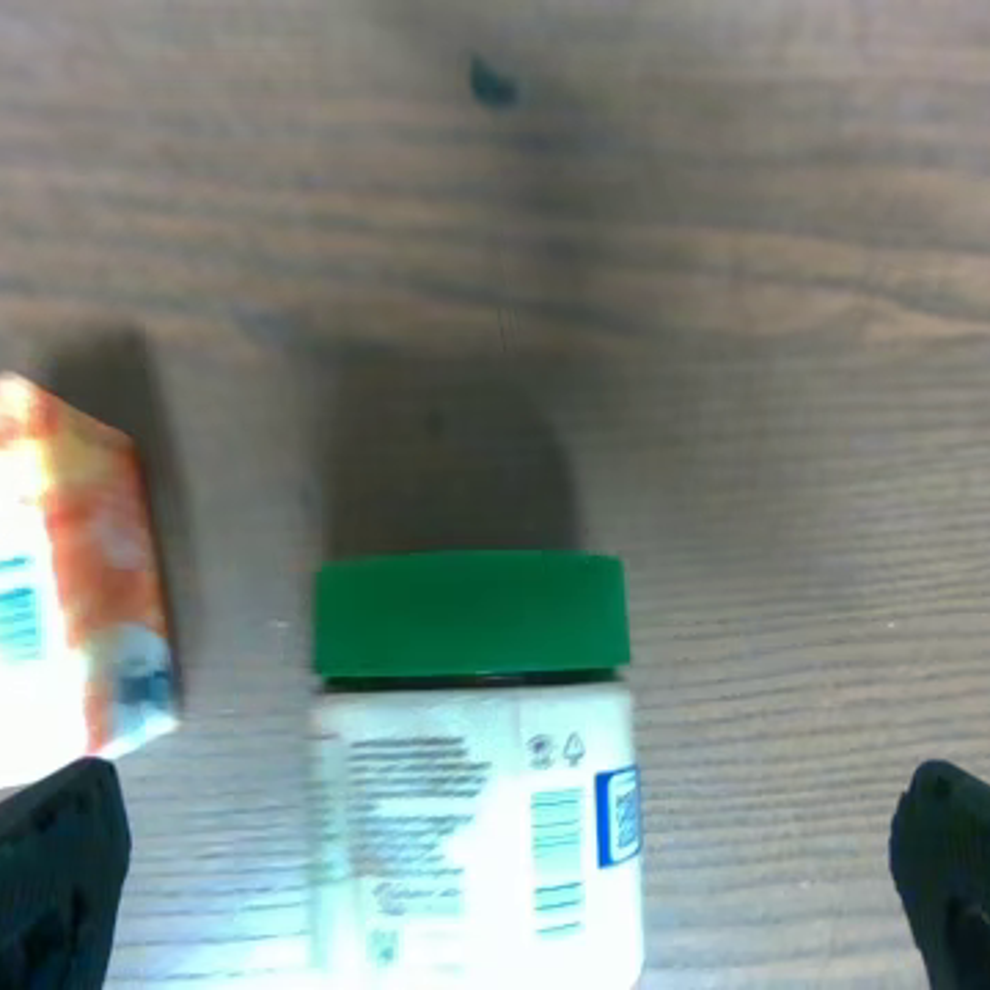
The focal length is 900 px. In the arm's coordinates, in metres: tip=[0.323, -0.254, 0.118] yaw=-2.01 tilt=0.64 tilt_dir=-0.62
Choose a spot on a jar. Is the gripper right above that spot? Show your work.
Jar: pixel (477, 774)
Spot straight below the gripper: (451, 750)
Error right in the picture ≈ 0.005 m
Error up in the picture ≈ -0.003 m
Picture right, in the arm's axes = (cos(yaw), sin(yaw)) = (cos(-2.01), sin(-2.01)) = (-0.425, -0.905)
Picture up, in the arm's axes = (-sin(yaw), cos(yaw)) = (0.905, -0.425)
Move = error right · picture right + error up · picture up = 0.005 · (-0.425, -0.905) + (-0.003) · (0.905, -0.425) = (-0.005, -0.003) m
New position = tip + move = (0.323, -0.254) + (-0.005, -0.003) = (0.318, -0.257) m
Distance to move = √((-0.005)² + (-0.003)²) = 0.006 m
Lined up (within 0.02 m)? 0.006 < 0.02, so yes
